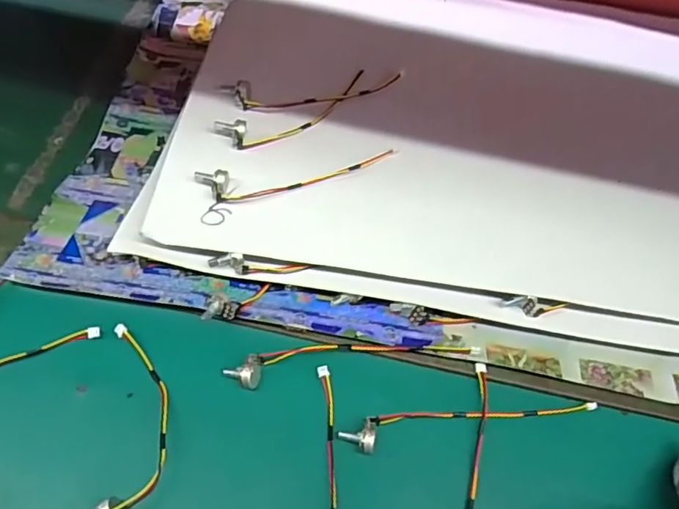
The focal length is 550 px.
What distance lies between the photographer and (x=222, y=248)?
15.81 inches

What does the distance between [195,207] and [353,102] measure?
0.549 ft

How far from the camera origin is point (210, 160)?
435 millimetres

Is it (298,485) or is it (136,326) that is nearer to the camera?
(298,485)

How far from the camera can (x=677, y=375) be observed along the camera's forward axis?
40.1cm

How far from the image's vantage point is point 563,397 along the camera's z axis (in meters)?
0.393

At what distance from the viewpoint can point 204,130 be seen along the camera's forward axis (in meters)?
0.446

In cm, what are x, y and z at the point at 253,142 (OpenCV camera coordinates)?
(-7.0, -9.0, 44.5)

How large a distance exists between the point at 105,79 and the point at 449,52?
348 millimetres

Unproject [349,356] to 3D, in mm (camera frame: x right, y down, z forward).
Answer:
(7, 72, 389)

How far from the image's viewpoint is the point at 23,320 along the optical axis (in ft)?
1.286

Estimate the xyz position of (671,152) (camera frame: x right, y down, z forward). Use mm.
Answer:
(336, -104, 558)

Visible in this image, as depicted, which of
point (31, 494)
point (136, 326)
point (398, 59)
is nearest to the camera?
point (31, 494)

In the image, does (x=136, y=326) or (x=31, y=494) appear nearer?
(x=31, y=494)

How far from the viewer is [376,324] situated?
15.94 inches

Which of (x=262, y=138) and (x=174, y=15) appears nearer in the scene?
(x=262, y=138)

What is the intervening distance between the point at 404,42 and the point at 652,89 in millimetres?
250

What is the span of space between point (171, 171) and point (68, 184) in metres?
0.112

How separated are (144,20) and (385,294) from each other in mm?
420

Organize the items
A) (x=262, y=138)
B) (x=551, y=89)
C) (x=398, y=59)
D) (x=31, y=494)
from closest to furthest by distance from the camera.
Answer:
(x=31, y=494) < (x=262, y=138) < (x=398, y=59) < (x=551, y=89)

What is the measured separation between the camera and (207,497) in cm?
34.7

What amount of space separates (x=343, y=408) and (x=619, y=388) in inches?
7.78

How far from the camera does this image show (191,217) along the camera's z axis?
0.412 m
